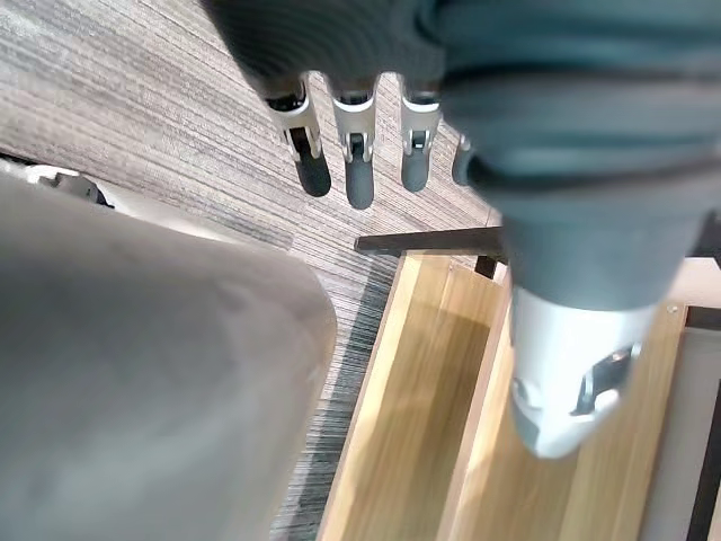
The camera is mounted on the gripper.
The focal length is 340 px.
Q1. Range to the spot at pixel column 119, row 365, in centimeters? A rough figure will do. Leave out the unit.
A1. 7

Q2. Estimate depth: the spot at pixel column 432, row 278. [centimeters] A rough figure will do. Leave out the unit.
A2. 46

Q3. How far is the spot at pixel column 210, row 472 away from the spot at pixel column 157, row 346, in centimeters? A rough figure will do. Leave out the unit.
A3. 3

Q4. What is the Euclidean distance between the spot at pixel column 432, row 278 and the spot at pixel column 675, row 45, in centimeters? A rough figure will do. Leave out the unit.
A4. 42

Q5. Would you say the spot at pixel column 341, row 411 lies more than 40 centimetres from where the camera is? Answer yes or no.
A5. yes

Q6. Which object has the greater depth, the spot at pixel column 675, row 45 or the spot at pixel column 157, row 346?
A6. spot at pixel column 157, row 346

